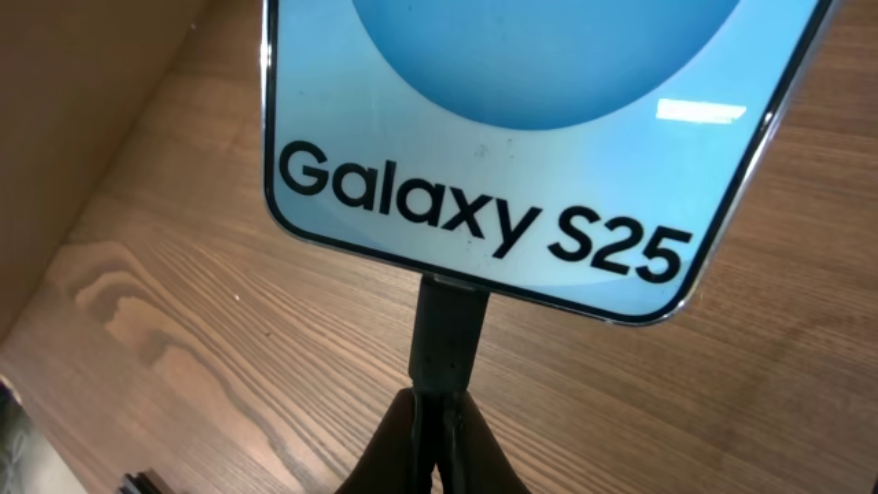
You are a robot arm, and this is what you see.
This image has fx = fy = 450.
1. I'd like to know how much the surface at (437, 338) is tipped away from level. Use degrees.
51
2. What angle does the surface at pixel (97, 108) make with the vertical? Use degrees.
4
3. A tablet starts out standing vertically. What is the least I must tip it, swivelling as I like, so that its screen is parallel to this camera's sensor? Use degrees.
58
